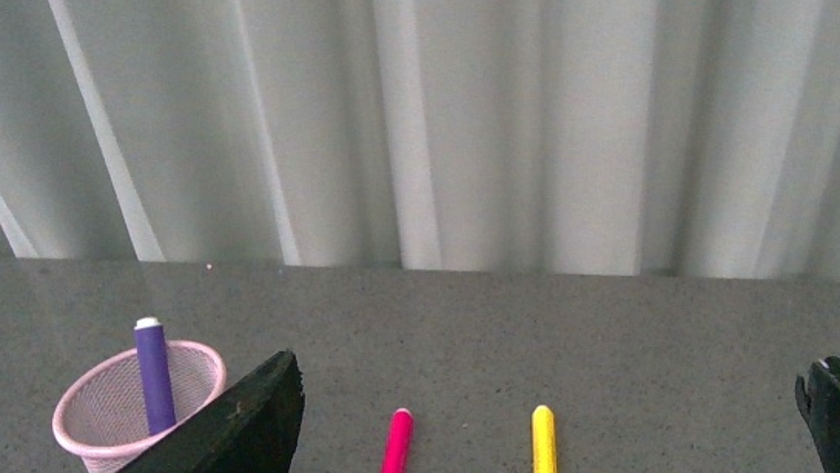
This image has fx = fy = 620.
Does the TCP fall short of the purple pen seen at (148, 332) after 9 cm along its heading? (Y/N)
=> Y.
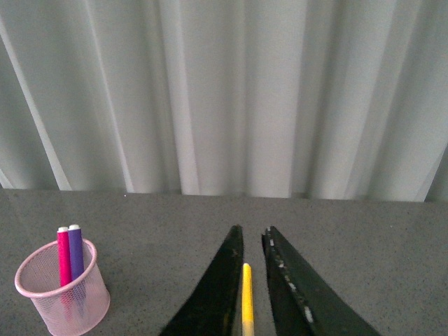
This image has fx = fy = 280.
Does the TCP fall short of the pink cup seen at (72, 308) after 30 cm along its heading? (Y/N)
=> N.
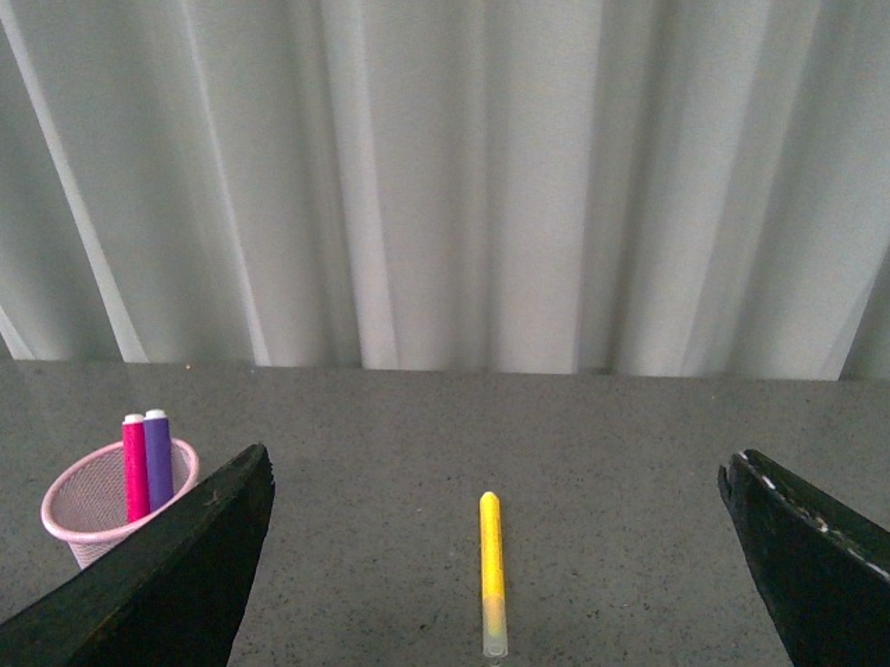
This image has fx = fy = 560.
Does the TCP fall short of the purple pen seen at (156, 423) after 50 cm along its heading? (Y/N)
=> N.
